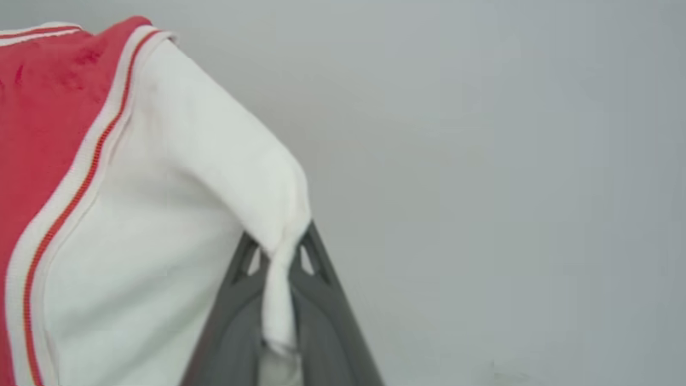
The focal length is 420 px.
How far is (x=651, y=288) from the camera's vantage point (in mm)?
424

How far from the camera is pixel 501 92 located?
1.256 feet

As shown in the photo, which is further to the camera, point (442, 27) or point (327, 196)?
point (327, 196)

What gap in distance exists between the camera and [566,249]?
414 mm

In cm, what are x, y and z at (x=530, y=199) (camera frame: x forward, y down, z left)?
(40.0, 0.6, -16.4)

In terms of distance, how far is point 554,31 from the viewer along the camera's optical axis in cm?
33.8

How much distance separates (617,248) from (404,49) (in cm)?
26.4

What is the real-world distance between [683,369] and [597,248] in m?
0.168

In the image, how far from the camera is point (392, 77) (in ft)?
1.236

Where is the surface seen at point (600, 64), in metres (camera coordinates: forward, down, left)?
(0.344, -0.097, -0.192)

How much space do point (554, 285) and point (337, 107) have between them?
0.264 meters

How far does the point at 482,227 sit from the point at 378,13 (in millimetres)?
214

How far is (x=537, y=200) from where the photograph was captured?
0.401 m

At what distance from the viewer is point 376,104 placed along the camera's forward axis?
0.384m

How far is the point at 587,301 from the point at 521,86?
0.214m

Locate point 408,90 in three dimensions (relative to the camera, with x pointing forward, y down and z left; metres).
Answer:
(0.377, -0.089, -0.055)

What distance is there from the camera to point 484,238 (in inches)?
16.19

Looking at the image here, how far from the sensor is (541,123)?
0.419m

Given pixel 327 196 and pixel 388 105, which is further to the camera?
pixel 327 196

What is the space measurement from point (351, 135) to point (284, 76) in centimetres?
8.7
